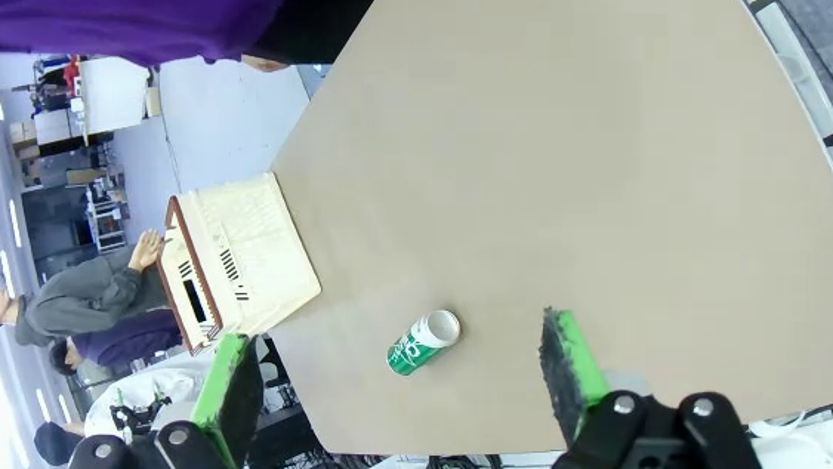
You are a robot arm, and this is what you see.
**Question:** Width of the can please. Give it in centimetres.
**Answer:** Just about 4.7 cm.

